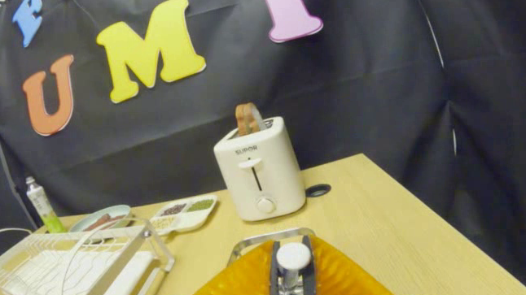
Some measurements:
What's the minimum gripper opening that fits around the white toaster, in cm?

About 12 cm.

